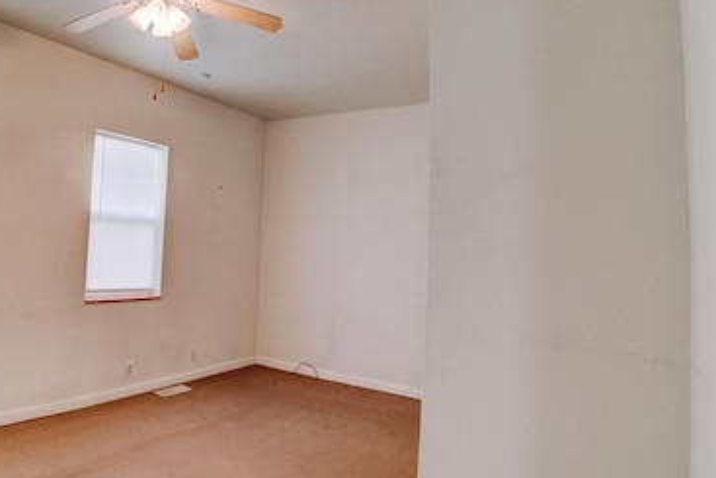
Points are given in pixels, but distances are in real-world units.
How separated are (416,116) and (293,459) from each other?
329cm

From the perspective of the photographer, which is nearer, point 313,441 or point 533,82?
point 533,82

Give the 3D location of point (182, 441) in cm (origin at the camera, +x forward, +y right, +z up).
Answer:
(310, -117, -133)

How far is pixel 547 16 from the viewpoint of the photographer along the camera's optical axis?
126 centimetres

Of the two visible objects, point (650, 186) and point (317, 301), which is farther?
point (317, 301)

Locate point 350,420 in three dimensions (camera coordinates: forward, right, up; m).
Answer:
(3.97, -0.11, -1.41)

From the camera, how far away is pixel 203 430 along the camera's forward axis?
11.0 feet

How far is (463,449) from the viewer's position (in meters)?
1.31

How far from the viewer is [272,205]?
547cm

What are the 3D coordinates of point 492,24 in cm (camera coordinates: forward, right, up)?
(131, 32, 55)

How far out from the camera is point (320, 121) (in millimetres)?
5278

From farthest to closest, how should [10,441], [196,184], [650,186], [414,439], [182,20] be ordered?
[196,184] > [414,439] > [10,441] > [182,20] > [650,186]

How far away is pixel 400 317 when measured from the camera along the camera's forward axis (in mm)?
4948

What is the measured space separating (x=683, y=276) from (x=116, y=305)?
12.2ft

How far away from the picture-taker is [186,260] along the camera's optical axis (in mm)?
4461

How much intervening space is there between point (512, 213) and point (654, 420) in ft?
1.62

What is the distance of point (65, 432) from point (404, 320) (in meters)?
3.08

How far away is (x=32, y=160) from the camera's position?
119 inches

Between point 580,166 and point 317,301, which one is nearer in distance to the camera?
point 580,166

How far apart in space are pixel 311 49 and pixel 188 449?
285cm

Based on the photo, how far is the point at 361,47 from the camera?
3.48 meters

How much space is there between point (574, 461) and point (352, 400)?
137 inches

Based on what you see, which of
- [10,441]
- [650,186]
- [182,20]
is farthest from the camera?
[10,441]
